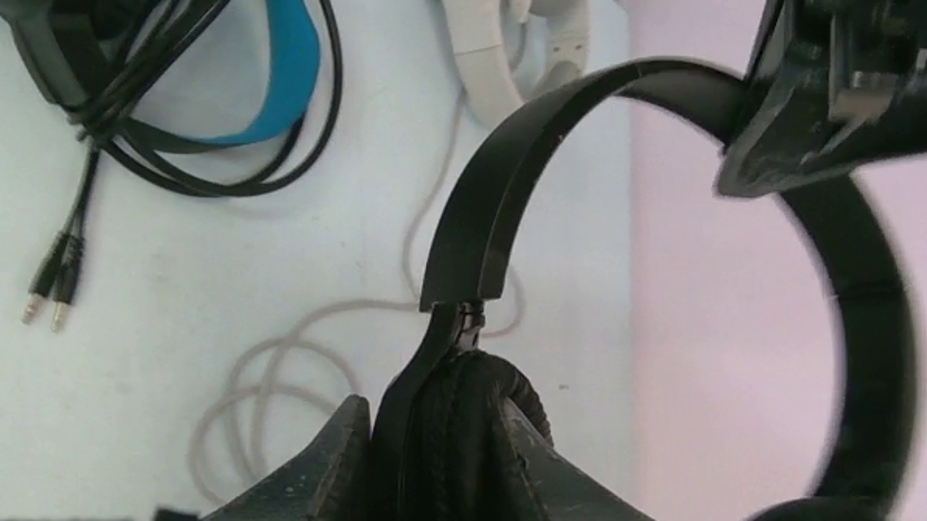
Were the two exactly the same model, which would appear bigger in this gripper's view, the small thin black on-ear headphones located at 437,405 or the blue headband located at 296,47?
The small thin black on-ear headphones.

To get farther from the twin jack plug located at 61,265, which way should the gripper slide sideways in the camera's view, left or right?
Right.

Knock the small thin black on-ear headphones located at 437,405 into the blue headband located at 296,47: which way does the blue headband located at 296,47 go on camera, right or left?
Left.

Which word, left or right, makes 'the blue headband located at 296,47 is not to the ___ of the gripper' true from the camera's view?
Right.

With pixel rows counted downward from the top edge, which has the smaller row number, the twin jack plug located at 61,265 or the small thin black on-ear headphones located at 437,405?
The twin jack plug.

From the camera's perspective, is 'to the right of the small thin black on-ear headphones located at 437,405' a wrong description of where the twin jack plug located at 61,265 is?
Yes.

